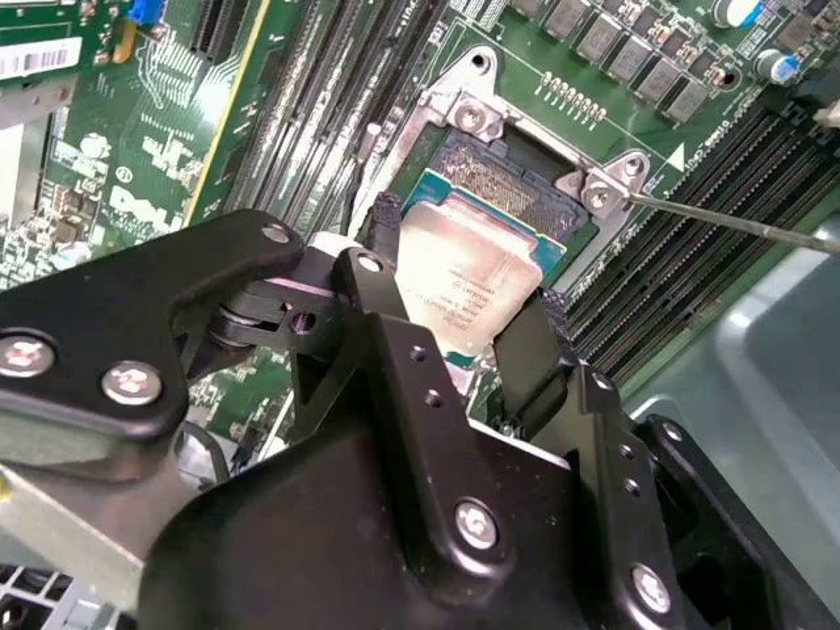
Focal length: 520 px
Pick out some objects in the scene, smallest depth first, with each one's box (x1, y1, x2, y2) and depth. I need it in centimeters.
1. green circuit board: [0, 0, 122, 87]; 11.0 cm
2. metal rod: [630, 193, 840, 253]; 11.4 cm
3. cylindrical capacitor: [755, 49, 799, 85]; 13.4 cm
4. black RAM slot: [190, 0, 248, 66]; 13.7 cm
5. green motherboard: [0, 0, 840, 444]; 15.9 cm
6. green circuit board: [0, 0, 837, 438]; 16.4 cm

